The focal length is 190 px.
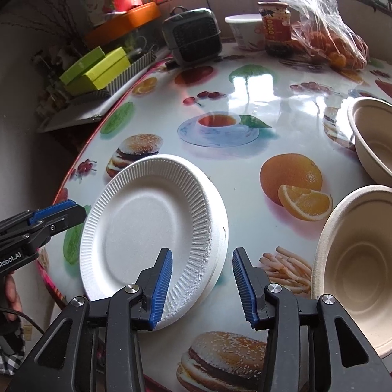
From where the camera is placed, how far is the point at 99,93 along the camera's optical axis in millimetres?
436

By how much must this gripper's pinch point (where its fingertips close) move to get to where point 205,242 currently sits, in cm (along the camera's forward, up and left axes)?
(0.2, 1.0, -0.3)

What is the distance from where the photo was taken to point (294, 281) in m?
0.12

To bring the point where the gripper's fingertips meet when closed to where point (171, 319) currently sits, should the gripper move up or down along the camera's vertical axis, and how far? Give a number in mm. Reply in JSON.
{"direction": "down", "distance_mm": 45}

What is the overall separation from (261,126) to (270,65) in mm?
194

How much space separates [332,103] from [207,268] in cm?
27.8

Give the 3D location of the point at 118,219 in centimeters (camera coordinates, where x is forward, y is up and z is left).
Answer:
(20.2, -2.7, 9.1)

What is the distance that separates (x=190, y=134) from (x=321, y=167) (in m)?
0.17

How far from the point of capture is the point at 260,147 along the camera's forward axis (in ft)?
0.64

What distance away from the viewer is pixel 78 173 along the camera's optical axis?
297mm

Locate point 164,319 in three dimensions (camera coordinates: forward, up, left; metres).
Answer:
(0.112, -0.088, 0.023)

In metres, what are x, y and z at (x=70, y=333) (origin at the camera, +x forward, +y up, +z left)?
(0.043, -0.051, 0.048)

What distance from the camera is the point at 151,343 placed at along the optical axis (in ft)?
0.44

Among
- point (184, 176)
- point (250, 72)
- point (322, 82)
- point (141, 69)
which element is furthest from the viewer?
point (141, 69)

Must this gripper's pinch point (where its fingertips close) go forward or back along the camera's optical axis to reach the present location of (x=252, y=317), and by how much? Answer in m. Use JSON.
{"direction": "back", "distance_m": 0.063}

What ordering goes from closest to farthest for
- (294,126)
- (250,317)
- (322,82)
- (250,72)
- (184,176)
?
(250,317) → (184,176) → (294,126) → (322,82) → (250,72)

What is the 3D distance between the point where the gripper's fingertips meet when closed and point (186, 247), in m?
0.02

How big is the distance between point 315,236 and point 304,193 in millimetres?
43

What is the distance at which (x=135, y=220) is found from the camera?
7.49 inches

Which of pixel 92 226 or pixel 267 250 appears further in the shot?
pixel 92 226

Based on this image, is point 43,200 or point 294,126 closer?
point 294,126

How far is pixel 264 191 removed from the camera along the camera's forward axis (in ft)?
0.56

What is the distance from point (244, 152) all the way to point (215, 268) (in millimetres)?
129

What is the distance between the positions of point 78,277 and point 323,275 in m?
0.27

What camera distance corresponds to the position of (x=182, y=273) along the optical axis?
5.16 inches

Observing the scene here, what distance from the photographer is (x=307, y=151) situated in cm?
17.3
